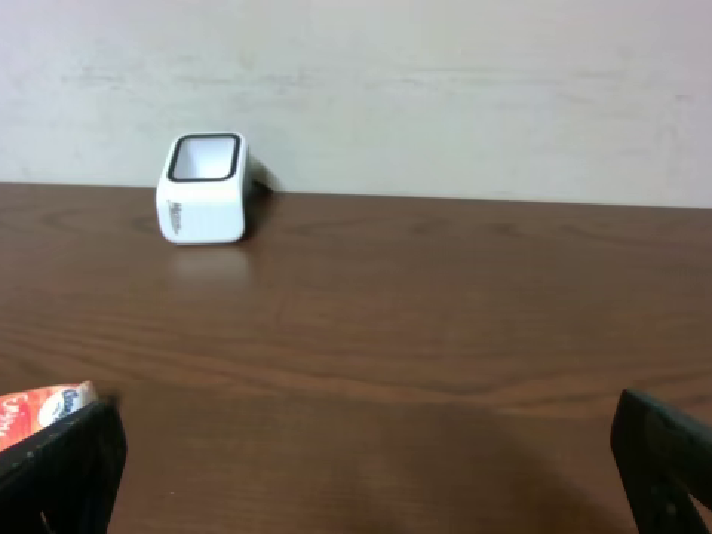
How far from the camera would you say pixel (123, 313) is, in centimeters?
40.8 cm.
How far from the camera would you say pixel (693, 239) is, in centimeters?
49.4 cm.
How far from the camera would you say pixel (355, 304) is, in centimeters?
41.0 cm.
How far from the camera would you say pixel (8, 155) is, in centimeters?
65.9 cm.
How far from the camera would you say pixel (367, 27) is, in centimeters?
51.3 cm.
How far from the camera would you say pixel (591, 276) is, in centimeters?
44.0 cm.
